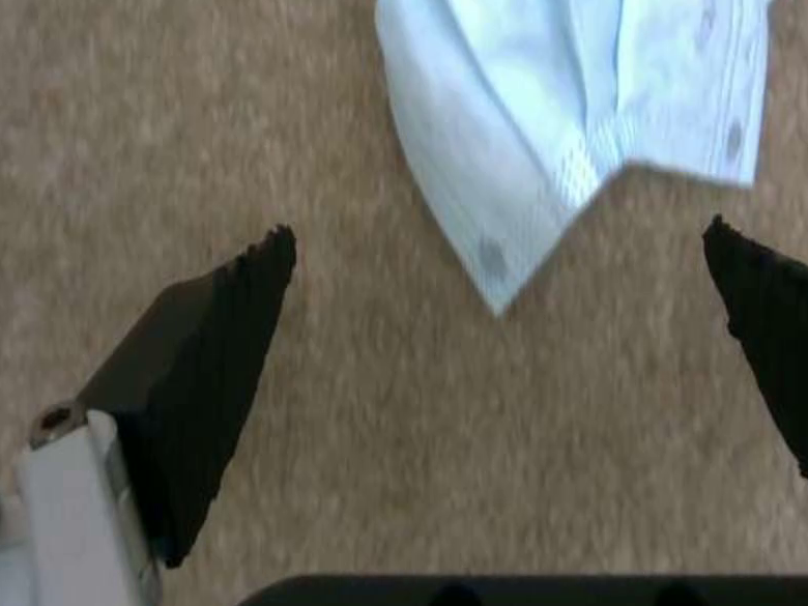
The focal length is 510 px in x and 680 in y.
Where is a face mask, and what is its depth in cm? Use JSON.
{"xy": [584, 70], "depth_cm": 11.6}
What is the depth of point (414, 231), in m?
0.132
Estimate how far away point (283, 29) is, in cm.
14.4
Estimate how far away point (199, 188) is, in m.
0.139
